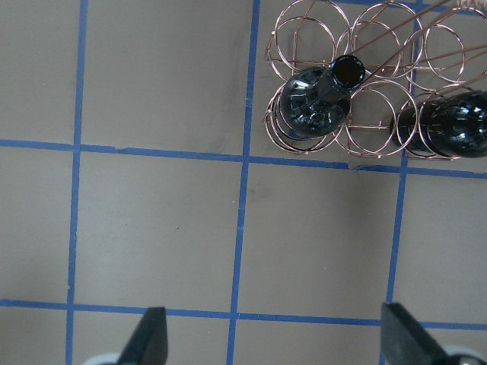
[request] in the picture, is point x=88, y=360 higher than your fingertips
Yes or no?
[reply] No
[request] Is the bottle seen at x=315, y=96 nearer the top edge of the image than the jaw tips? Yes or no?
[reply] Yes
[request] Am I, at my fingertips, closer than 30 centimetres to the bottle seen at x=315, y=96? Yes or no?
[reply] Yes
